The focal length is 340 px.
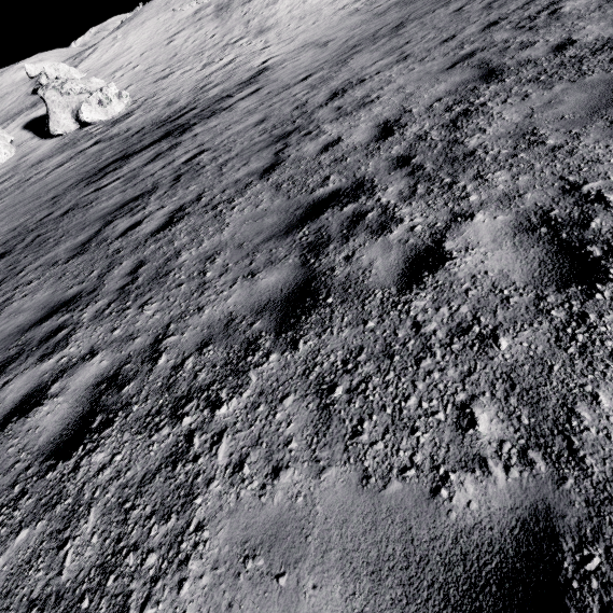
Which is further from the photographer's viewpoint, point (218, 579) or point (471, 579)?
point (218, 579)

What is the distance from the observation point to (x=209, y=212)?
582 cm

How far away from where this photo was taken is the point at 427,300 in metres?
2.71

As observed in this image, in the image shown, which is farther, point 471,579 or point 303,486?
point 303,486

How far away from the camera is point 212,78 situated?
2057 cm

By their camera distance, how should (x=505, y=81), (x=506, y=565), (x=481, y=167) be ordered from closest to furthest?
(x=506, y=565)
(x=481, y=167)
(x=505, y=81)

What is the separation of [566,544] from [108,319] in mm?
4521

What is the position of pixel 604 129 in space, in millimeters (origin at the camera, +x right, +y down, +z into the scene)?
(3072, -1826, 3627)

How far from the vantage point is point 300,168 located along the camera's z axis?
588cm

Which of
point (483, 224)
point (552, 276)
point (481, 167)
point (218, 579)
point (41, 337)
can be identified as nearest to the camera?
point (218, 579)

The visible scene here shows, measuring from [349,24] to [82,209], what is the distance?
19.2 metres

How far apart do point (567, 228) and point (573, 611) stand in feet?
8.19

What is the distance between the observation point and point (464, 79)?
6.31 metres

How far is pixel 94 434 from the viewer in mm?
2814

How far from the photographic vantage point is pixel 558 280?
2.45 meters

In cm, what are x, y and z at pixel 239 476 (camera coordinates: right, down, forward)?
(-42, 106, 215)

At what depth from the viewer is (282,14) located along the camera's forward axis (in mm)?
27181

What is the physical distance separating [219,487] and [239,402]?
60 centimetres

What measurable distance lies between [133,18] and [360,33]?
40906mm

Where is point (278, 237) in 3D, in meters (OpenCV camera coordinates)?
(-0.36, -0.87, 4.30)

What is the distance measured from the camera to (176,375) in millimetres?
3030

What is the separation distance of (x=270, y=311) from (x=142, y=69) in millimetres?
33961

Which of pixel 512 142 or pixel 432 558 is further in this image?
pixel 512 142
